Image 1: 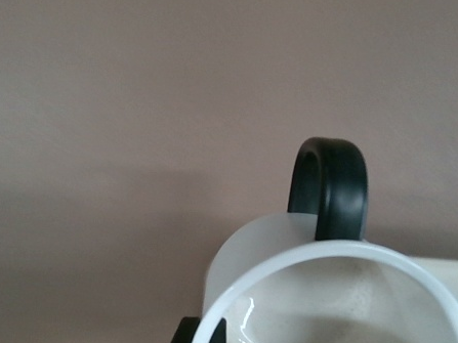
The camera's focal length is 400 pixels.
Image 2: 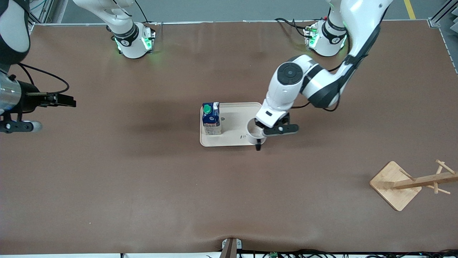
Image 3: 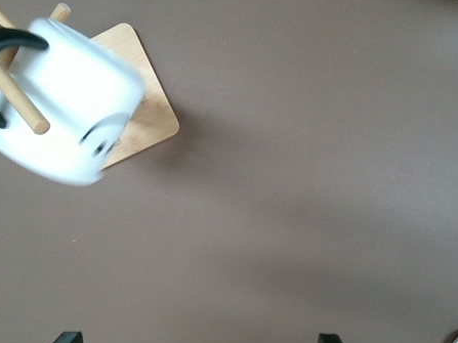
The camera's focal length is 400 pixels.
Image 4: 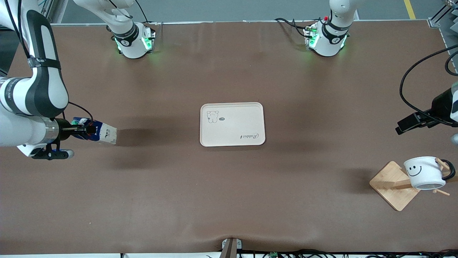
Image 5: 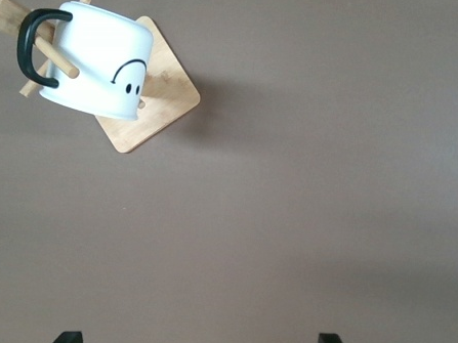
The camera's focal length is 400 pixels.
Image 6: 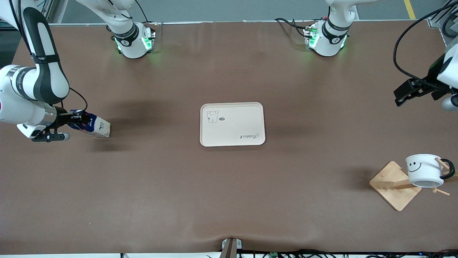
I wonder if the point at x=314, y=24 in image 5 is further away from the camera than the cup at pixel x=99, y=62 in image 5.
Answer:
Yes
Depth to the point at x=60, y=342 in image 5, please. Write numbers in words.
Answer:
Thirteen centimetres
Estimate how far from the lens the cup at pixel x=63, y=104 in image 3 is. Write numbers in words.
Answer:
Twenty-six centimetres
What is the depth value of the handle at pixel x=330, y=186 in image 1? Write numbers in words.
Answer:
Twelve centimetres
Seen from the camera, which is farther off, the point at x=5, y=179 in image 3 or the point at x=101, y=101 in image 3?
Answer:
The point at x=5, y=179 in image 3
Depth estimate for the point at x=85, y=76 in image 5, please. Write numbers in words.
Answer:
Thirty-five centimetres
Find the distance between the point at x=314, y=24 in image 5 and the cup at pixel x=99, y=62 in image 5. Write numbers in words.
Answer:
Thirty-eight centimetres
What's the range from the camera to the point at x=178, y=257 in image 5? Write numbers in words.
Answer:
Sixty-four centimetres
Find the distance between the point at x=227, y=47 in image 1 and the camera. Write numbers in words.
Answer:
Thirty-two centimetres
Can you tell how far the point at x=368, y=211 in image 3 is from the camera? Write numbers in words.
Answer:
Fifty-six centimetres
